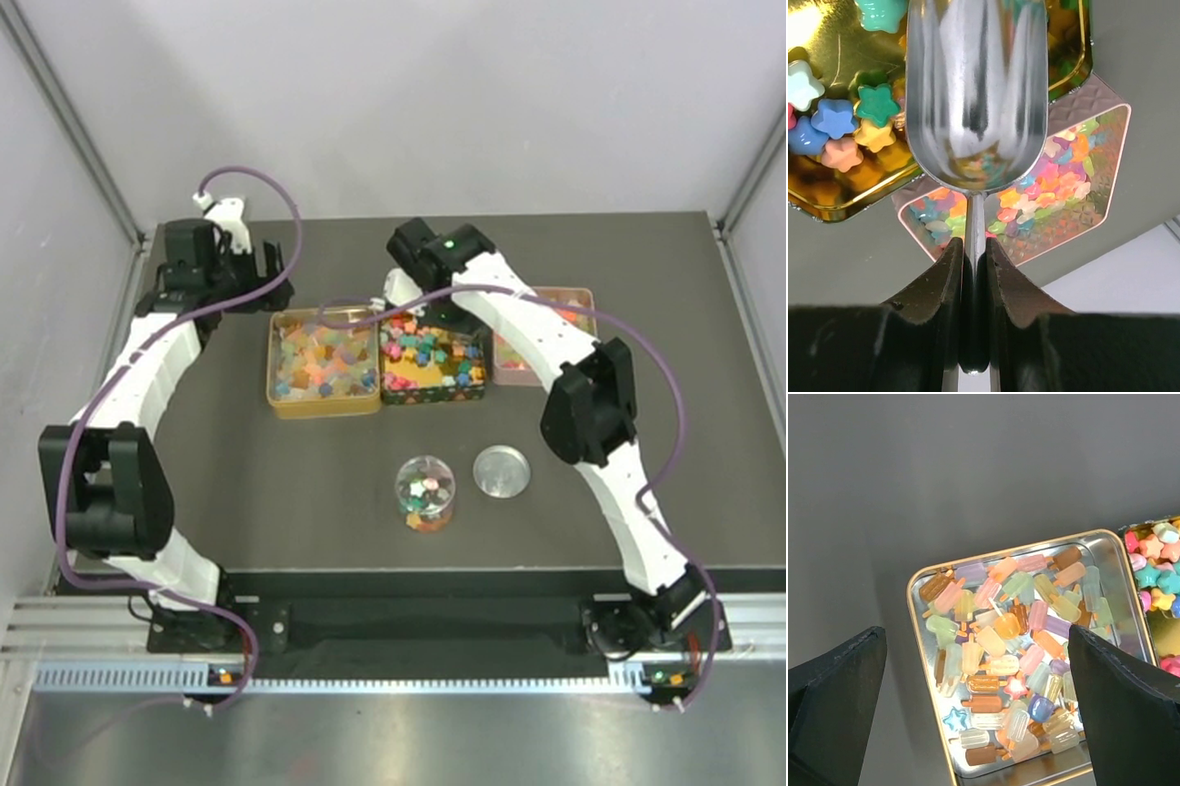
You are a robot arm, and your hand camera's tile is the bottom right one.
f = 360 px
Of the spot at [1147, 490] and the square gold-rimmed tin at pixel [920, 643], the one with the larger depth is the spot at [1147, 490].
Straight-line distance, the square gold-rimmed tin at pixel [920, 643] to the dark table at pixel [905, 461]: 167 millimeters.
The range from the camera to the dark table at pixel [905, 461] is 325 millimeters.
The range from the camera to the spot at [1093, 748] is 118 millimeters.
